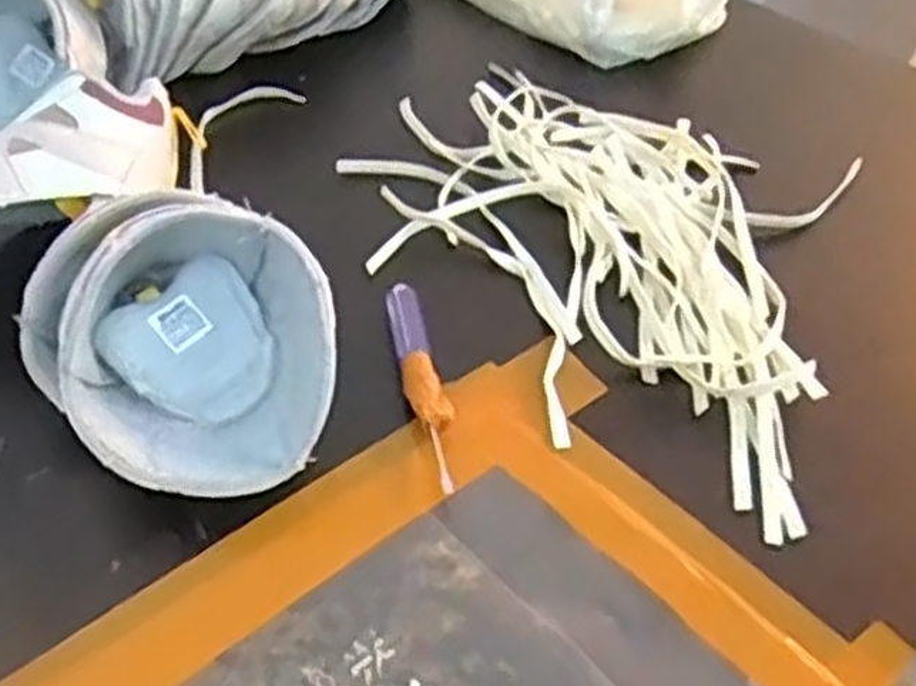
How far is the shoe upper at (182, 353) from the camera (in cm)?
44.0
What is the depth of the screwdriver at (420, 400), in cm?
47.2
